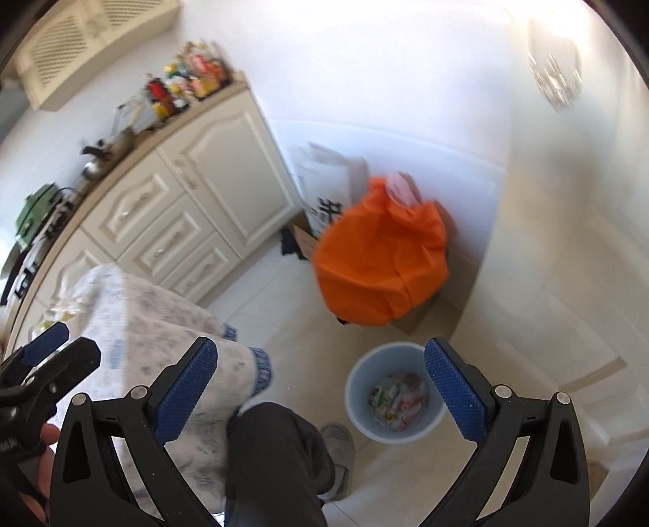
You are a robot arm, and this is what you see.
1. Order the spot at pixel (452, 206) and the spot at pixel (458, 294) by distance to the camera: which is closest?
the spot at pixel (452, 206)
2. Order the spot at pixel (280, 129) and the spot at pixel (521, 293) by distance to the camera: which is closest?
the spot at pixel (521, 293)
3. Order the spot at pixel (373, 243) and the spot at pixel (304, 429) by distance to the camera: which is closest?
the spot at pixel (304, 429)
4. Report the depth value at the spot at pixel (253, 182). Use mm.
985 mm
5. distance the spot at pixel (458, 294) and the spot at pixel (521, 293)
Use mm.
408 mm
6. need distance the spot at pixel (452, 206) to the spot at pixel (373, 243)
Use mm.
213 mm
